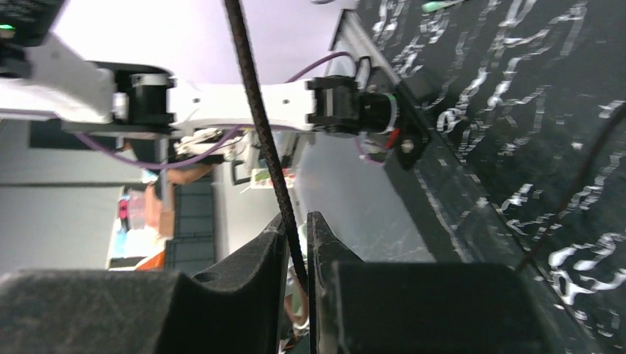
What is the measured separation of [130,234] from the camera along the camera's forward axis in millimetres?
2509

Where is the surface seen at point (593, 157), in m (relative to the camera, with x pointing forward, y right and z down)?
(0.256, 0.227, -0.019)

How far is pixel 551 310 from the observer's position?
0.950ft

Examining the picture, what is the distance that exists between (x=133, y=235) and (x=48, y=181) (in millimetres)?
906

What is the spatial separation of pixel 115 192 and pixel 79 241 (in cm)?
49.1

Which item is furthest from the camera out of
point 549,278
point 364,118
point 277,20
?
point 277,20

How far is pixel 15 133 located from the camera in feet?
9.305

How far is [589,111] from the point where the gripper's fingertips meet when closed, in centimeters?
26.9

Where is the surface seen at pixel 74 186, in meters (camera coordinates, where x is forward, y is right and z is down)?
(2.671, -2.013, 0.050)

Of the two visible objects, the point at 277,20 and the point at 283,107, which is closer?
the point at 283,107

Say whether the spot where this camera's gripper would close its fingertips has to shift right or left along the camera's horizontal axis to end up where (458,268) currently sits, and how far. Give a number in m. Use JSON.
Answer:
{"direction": "right", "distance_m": 0.023}

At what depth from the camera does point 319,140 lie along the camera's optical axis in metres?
0.835

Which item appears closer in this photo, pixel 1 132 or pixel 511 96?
pixel 511 96

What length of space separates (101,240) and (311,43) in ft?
8.215

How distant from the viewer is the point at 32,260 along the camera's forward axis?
2.256 metres

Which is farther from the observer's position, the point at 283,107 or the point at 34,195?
the point at 34,195

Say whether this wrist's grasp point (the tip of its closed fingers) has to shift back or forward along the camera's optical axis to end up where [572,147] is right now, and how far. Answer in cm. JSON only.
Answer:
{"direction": "forward", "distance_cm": 12.2}

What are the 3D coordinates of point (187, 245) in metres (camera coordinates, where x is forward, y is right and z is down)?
(2.282, -0.905, 0.470)

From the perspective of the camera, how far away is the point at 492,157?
1.136 feet

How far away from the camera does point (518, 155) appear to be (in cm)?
31.7

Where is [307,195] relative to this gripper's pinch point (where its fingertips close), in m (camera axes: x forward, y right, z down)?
(0.780, -0.010, 0.027)

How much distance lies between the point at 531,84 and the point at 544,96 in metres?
0.018

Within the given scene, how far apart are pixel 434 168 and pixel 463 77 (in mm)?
120

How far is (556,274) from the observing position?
0.927ft

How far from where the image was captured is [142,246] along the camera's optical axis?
2.469m

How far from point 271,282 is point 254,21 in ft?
2.235

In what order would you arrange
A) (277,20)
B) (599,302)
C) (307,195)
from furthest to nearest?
(307,195), (277,20), (599,302)
